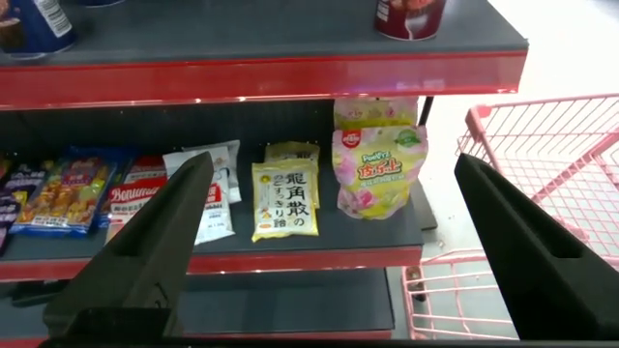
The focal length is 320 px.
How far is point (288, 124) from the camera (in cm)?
75.6
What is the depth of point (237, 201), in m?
0.698
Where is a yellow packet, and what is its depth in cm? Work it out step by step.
Position in the image: (284, 212)
Edges: (254, 201), (312, 199)
Span in the image = sqrt((312 - 254)^2 + (201 - 199)^2) = 58 px
True span ≈ 12.4 cm
Depth = focal length * true span / span in the image = 320 * 12.4 / 58 = 68.4 cm
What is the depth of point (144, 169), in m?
0.743
